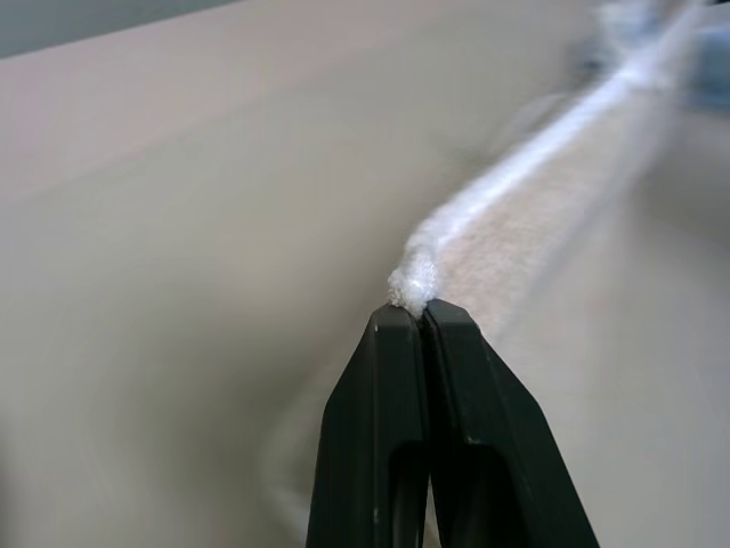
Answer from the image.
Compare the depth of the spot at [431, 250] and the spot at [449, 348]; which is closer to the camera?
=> The spot at [449, 348].
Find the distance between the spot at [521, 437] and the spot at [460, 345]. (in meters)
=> 0.017 meters.
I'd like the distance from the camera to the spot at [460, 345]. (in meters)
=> 0.072 meters.
